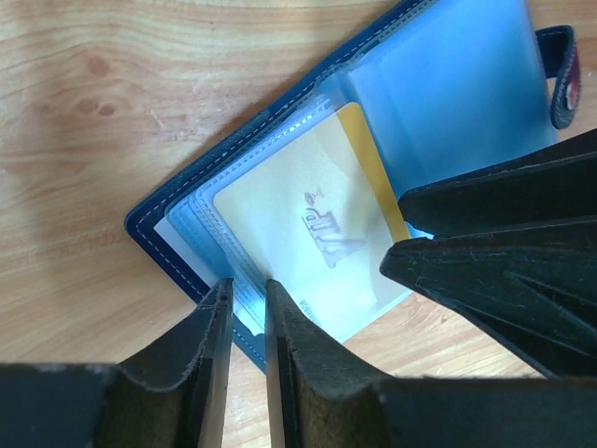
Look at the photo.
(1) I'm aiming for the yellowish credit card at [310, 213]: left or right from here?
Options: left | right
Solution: right
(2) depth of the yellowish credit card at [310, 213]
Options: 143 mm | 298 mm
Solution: 143 mm
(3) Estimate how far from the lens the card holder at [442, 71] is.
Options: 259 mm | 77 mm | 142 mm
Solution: 142 mm
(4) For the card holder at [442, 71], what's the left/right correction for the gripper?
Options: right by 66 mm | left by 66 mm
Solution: right by 66 mm
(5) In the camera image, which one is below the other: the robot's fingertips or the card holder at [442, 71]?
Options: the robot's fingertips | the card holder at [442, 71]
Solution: the robot's fingertips
